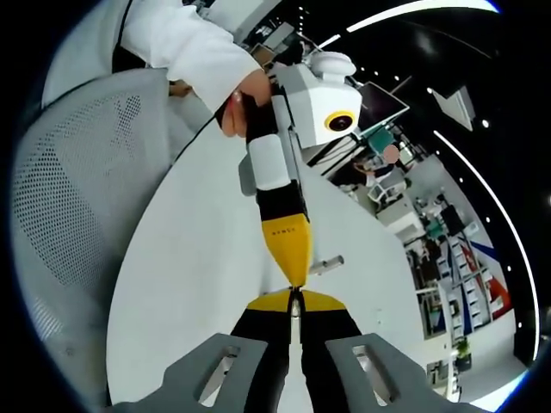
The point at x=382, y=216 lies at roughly 317.2 cm from the camera.
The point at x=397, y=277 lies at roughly 65.6 cm from the camera.
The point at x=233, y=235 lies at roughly 28.1 cm from the camera.
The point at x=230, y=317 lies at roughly 20.4 cm from the camera.
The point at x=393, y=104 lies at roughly 53.5 cm from the camera.
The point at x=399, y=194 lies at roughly 309.4 cm from the camera.
